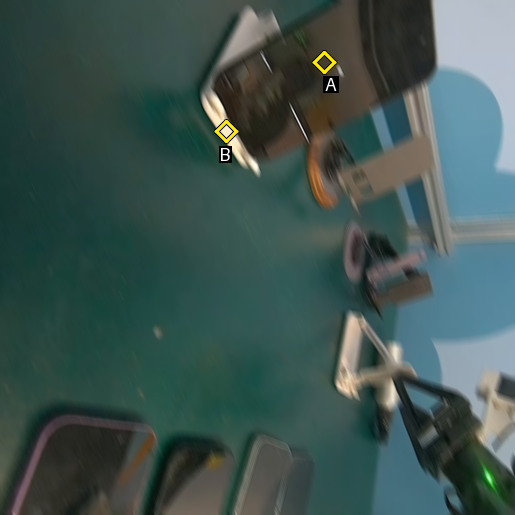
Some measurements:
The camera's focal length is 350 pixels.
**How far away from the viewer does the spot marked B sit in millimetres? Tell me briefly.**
It's roughly 271 millimeters from the lens.

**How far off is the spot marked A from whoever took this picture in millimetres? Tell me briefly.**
About 220 millimeters.

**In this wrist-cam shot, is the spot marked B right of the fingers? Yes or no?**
no

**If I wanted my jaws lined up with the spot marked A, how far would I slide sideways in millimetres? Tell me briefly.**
I'd say 27 millimeters to the right.

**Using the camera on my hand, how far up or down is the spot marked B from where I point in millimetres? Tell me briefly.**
I'd say 75 millimeters up.

